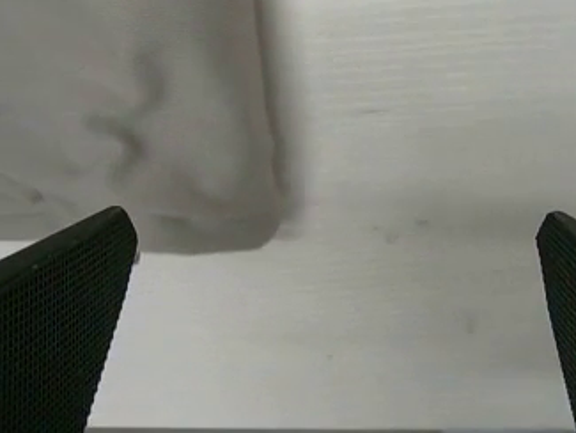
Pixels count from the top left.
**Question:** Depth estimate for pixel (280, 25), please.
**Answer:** It's 27.4cm away.

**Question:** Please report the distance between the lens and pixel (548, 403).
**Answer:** Pixel (548, 403) sits about 31.4cm away.

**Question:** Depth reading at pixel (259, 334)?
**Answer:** About 33.5cm from the camera.

